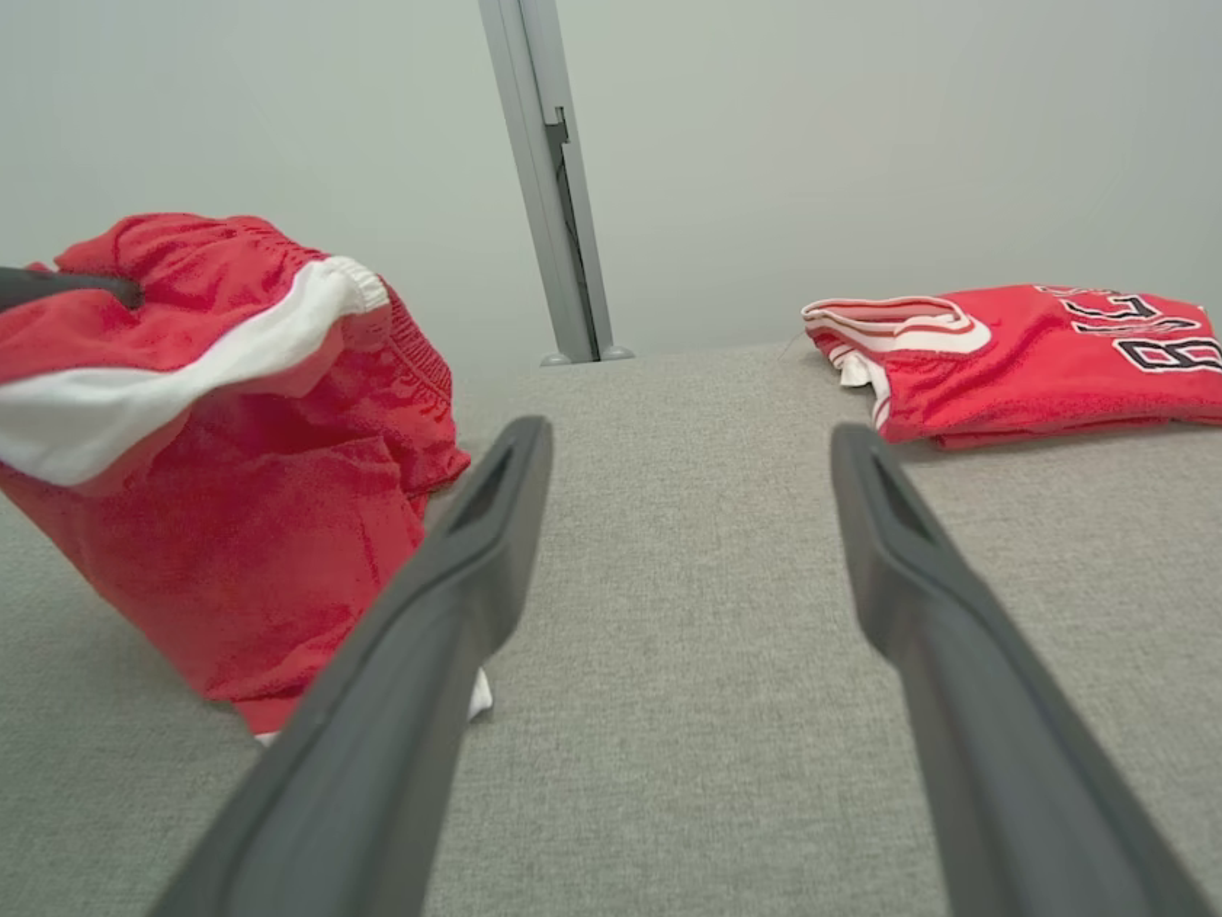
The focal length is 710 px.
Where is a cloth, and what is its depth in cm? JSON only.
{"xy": [215, 436], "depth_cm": 22.9}
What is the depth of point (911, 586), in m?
0.080
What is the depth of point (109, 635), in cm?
29.0
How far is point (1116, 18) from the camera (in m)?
0.631
